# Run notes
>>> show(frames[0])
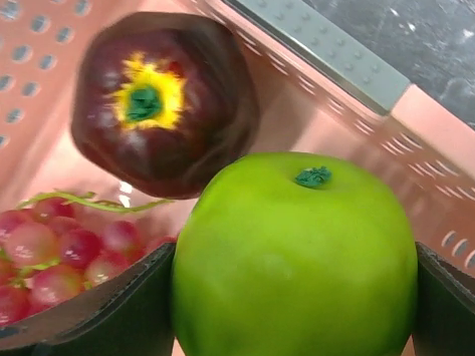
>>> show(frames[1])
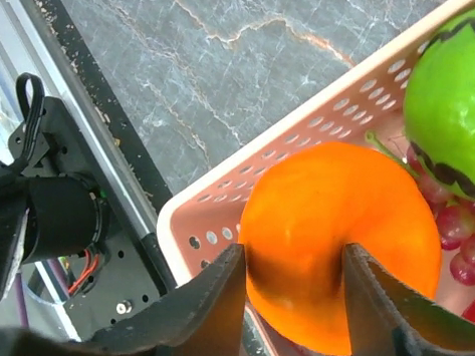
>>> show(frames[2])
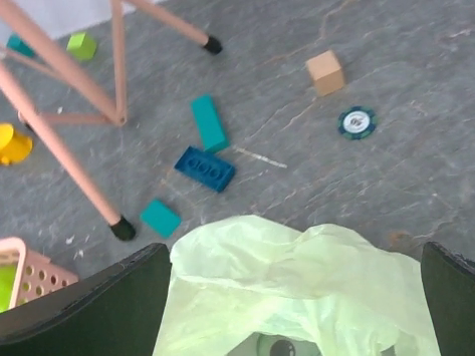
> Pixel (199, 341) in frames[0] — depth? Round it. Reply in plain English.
About 0.11 m from the camera.
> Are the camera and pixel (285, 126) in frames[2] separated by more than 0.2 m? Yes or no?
Yes.
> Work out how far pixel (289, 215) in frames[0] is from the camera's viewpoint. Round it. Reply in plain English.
It's 0.11 m away.
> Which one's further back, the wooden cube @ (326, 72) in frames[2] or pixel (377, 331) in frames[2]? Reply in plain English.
The wooden cube @ (326, 72) in frames[2] is more distant.
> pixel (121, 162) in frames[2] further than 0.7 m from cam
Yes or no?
No.
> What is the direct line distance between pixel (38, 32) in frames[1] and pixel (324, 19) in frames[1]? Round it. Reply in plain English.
About 0.26 m.
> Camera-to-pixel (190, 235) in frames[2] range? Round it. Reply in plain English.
Approximately 0.33 m.
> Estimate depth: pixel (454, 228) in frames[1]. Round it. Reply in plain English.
0.19 m from the camera.
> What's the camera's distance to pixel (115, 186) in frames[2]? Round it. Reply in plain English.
Around 0.52 m.
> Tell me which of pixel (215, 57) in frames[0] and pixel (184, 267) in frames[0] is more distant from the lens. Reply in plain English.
Probably pixel (215, 57) in frames[0].
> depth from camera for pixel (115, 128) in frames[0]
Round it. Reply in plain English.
0.15 m.
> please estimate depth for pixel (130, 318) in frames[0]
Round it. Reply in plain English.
0.10 m from the camera.
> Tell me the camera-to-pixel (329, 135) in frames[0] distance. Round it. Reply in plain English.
Roughly 0.20 m from the viewpoint.
